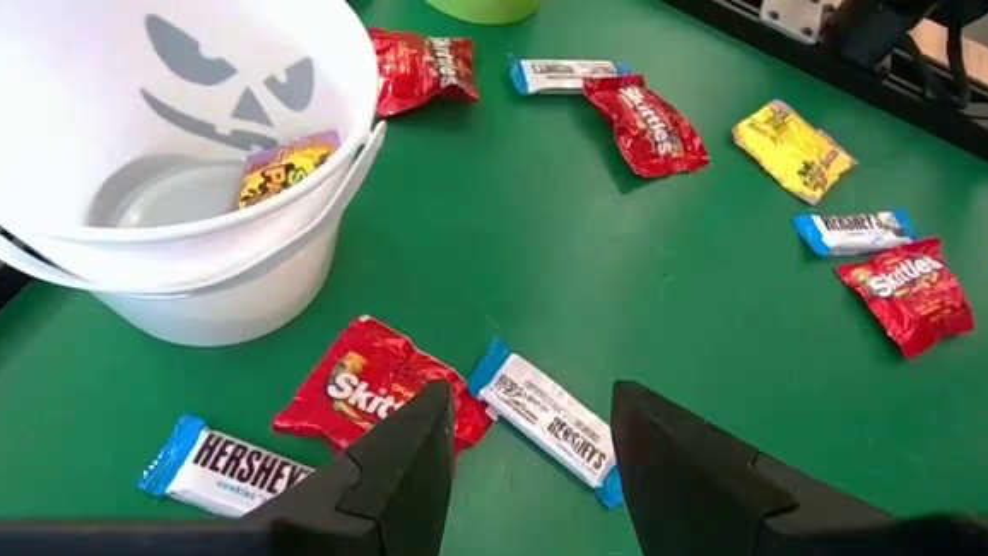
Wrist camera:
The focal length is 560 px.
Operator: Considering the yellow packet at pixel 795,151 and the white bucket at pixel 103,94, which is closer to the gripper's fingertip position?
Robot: white bucket
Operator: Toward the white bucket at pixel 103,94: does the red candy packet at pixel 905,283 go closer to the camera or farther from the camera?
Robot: closer
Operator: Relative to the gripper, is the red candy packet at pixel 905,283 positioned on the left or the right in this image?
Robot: right
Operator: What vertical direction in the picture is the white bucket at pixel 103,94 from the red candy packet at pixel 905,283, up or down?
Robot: up
